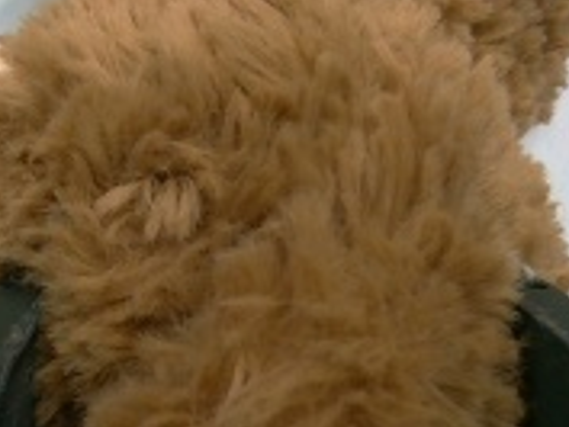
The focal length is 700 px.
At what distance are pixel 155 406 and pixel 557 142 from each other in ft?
0.662

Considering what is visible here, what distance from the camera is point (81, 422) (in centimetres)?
7.7

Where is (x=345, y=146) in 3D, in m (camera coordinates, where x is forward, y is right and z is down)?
(0.086, 0.007, -0.008)

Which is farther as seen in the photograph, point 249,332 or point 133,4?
point 133,4

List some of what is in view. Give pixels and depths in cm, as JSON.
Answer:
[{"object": "bear", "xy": [245, 252], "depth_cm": 7.9}]

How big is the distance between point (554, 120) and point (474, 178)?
6.83 inches

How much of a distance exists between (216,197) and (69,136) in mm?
21

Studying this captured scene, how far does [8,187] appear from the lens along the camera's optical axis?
0.285 ft

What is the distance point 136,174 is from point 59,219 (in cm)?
1.1

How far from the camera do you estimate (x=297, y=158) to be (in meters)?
0.084

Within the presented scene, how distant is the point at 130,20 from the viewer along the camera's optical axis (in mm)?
94

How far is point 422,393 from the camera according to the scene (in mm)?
76

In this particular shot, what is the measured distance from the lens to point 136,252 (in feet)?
0.264

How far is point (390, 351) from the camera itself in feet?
0.251

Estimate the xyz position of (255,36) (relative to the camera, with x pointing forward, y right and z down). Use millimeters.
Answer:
(92, -4, -23)

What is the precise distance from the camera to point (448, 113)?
9.1 centimetres
